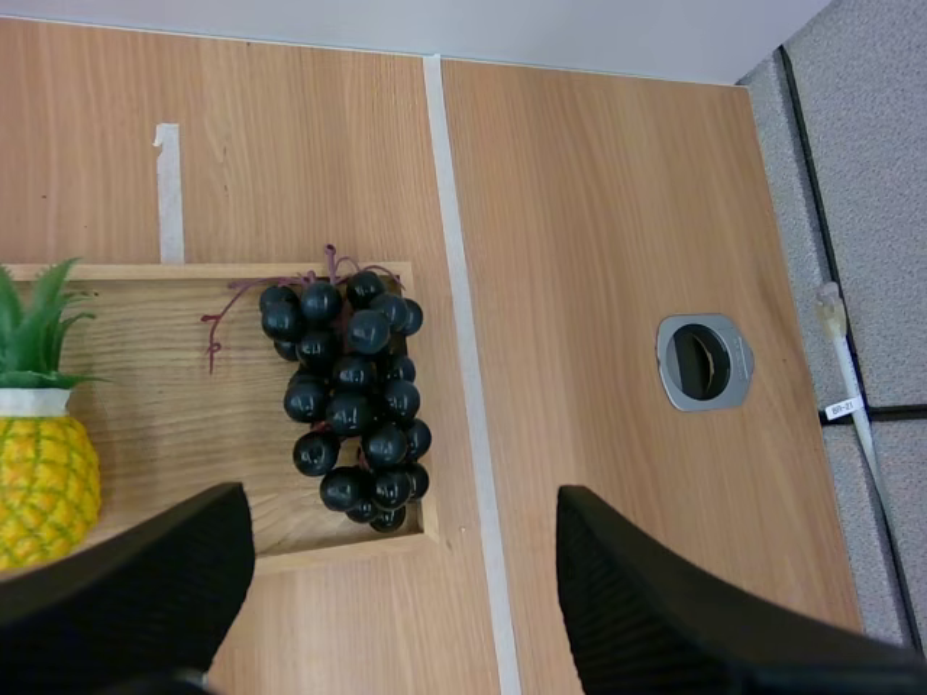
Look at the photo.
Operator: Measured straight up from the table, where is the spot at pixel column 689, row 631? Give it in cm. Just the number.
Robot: 27.4
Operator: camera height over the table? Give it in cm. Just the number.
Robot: 33.1
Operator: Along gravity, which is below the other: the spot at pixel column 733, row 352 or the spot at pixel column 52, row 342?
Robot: spot at pixel column 733, row 352
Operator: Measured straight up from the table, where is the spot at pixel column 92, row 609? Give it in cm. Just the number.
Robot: 24.5
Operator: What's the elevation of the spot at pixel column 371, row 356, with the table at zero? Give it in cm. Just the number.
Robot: 5.9
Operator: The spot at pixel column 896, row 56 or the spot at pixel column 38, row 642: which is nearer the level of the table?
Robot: spot at pixel column 896, row 56
